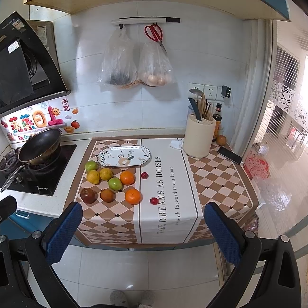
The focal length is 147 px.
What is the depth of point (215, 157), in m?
0.75
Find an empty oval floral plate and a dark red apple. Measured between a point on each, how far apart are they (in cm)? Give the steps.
Empty oval floral plate: at (124, 156), depth ≈ 77.7 cm
Dark red apple: at (88, 195), depth ≈ 54.7 cm
Difference in the image plane ≈ 20.1 cm
Depth difference = 77.7 − 54.7 = 23.0 cm
Total distance = √(difference in the image plane² + depth difference²) = √(20.1² + 23.0²) = 30.5 cm
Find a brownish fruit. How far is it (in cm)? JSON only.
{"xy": [107, 195], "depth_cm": 55.4}
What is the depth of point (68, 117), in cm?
83.1
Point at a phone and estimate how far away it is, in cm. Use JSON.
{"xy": [229, 155], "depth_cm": 74.5}
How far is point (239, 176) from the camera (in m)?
0.64
